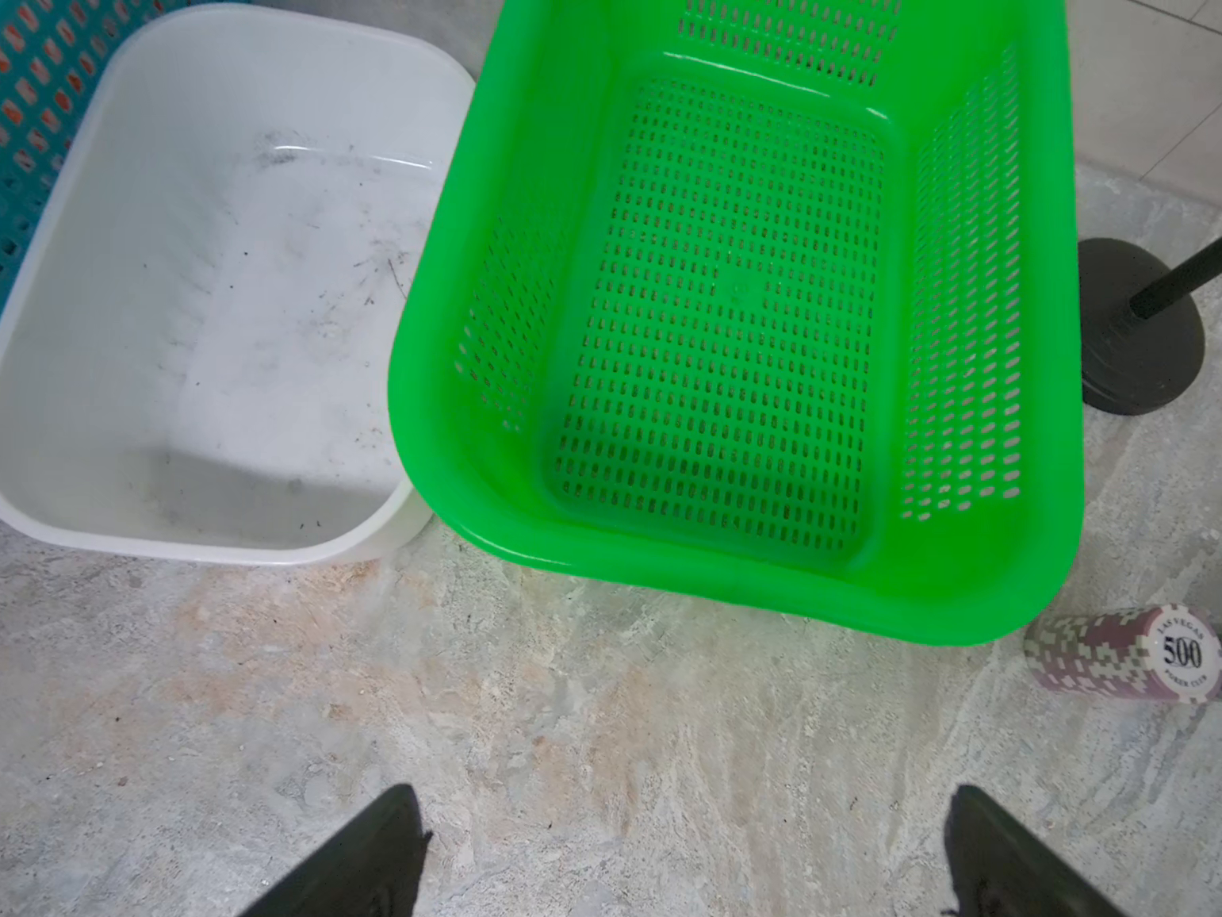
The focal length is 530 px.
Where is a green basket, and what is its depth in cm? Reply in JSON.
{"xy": [733, 385], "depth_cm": 30.5}
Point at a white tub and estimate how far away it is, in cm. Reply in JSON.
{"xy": [178, 414], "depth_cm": 26.8}
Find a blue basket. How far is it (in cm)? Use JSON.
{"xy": [40, 37], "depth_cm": 24.9}
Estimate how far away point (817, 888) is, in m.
0.255
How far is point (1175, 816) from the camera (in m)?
0.285
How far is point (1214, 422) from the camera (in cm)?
34.9
